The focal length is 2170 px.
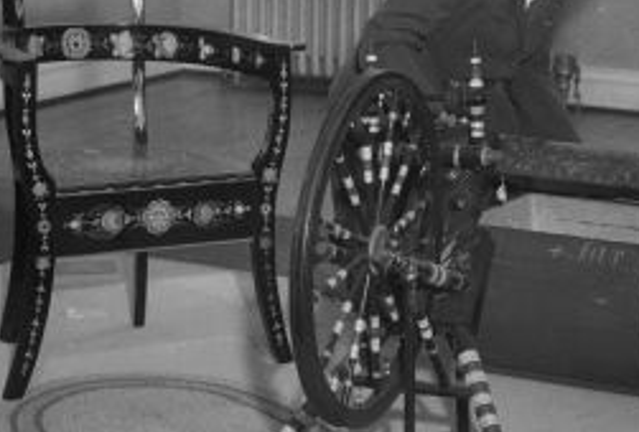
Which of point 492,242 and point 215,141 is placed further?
point 215,141

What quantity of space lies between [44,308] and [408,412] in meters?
0.97

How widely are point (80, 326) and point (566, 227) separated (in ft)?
3.58

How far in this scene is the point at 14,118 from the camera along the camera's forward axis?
13.5ft

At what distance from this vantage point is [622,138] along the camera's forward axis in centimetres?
735

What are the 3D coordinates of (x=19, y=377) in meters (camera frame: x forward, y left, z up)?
(4.12, 0.57, -0.31)

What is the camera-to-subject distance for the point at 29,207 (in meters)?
4.12

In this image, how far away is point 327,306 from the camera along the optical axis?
4.61 metres

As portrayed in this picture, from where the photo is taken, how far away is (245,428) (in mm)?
4001

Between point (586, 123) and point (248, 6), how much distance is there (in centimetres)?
148

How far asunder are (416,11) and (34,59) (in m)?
0.74

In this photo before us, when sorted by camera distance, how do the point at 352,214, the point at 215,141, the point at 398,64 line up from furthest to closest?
the point at 215,141 → the point at 398,64 → the point at 352,214

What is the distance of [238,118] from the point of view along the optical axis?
7.66m

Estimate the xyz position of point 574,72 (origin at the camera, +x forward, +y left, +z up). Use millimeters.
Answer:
(7703, -906, 512)

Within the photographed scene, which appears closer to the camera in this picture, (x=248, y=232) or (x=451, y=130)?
(x=451, y=130)

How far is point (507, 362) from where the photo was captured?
4.27 metres

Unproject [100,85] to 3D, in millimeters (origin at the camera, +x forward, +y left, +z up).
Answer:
(8212, 827, 495)

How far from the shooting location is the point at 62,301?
15.9ft

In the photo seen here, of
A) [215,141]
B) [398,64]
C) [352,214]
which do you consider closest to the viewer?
[352,214]

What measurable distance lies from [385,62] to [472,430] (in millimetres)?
694

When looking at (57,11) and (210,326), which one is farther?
(57,11)

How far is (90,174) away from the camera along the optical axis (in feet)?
14.1

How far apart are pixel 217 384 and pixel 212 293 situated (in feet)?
2.29
